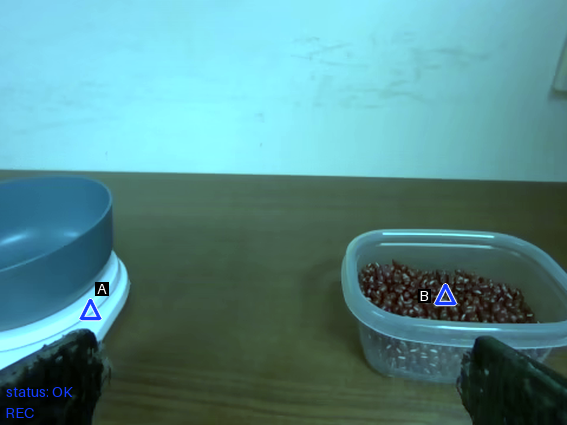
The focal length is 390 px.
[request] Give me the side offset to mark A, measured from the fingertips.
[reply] Left 16.3cm
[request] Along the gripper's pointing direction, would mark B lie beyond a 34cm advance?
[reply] No
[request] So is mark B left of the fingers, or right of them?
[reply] Right
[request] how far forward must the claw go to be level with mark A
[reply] ~17.8cm
